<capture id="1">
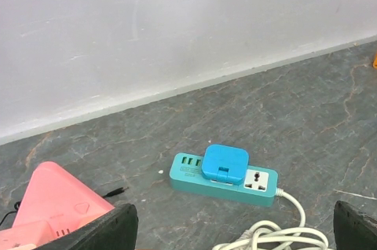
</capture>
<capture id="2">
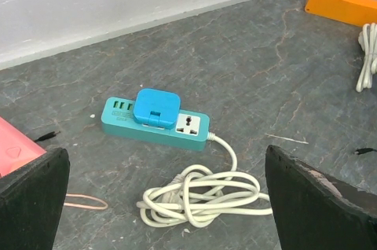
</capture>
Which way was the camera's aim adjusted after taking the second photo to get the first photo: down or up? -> up
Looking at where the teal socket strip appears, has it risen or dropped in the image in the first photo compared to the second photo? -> dropped
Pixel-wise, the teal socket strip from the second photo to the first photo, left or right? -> right
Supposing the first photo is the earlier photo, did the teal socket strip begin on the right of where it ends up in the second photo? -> yes
